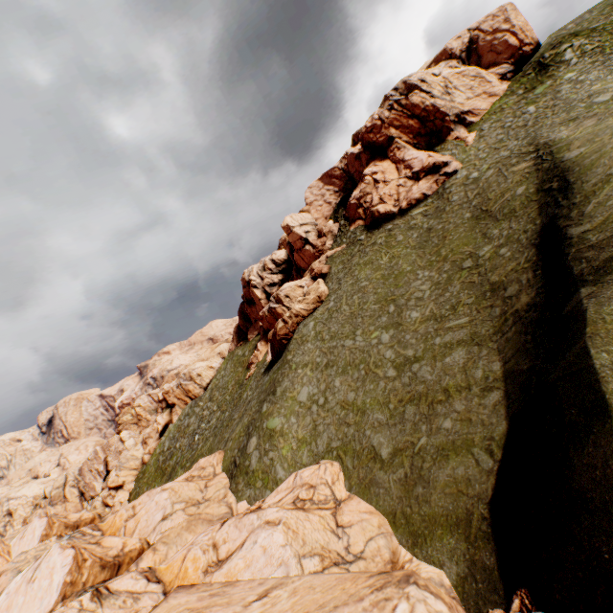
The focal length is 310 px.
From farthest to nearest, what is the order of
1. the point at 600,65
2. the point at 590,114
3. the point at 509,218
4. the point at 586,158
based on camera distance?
1. the point at 600,65
2. the point at 590,114
3. the point at 509,218
4. the point at 586,158

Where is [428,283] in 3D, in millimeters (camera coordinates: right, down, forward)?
(10540, -2025, 26453)

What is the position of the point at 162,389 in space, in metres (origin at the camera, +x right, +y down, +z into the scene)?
(-32.69, 18.79, 69.50)

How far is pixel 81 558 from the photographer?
605 inches

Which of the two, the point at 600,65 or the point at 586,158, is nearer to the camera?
the point at 586,158

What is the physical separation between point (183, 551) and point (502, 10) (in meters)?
66.7

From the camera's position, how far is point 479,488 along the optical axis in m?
12.8

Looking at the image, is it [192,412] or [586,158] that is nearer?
[586,158]

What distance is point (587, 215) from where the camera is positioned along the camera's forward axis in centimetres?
1478

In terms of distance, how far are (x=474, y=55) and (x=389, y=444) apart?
52926mm

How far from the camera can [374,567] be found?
13.2m

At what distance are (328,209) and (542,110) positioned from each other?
97.6 feet

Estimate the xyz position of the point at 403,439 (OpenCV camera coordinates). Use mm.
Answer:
(5764, 7865, 18172)

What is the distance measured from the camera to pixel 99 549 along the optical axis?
17516 millimetres

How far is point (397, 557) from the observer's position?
13320 millimetres

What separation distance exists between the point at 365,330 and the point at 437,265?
852 cm

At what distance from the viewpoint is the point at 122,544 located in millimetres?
17719

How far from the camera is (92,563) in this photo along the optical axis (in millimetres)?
15633

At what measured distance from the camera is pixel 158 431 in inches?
2388

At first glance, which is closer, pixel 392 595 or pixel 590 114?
pixel 392 595

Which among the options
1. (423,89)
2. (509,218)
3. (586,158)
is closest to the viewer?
(586,158)

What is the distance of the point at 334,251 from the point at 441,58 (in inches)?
1247

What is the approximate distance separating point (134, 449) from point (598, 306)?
239 feet
